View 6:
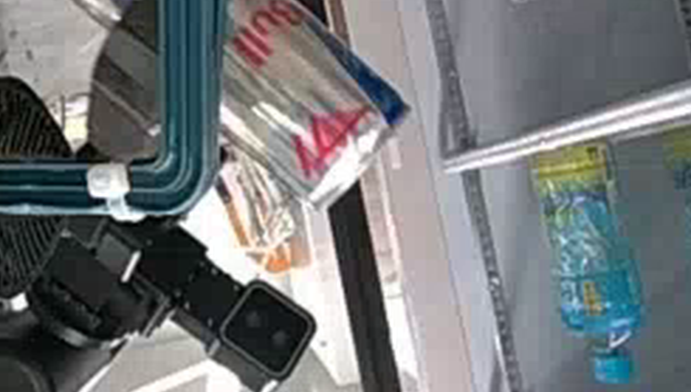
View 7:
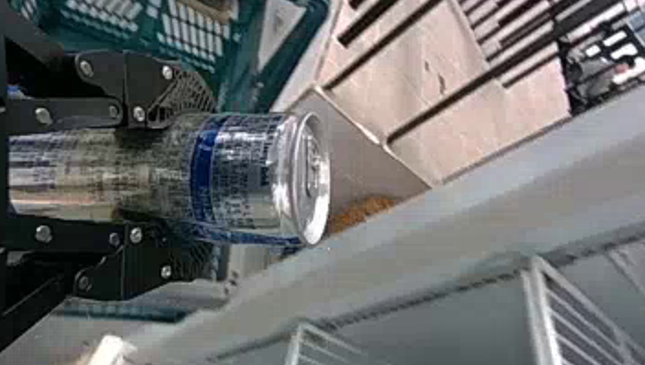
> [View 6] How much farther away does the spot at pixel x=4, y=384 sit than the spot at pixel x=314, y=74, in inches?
6.0 in
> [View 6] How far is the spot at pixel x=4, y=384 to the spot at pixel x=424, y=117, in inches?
21.1 in
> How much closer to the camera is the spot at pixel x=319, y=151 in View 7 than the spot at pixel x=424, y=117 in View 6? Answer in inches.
22.4 in
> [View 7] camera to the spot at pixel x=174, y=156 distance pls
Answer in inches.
5.9 in
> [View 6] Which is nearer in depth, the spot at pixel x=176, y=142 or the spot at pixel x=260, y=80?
the spot at pixel x=176, y=142
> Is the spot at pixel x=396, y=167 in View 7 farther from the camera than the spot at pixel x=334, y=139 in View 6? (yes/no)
yes
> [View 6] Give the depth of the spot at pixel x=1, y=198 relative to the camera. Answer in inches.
5.9 in
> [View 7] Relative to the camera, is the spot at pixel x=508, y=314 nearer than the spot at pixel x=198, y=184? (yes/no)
no
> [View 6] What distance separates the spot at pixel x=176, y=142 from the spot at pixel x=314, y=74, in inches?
2.4 in
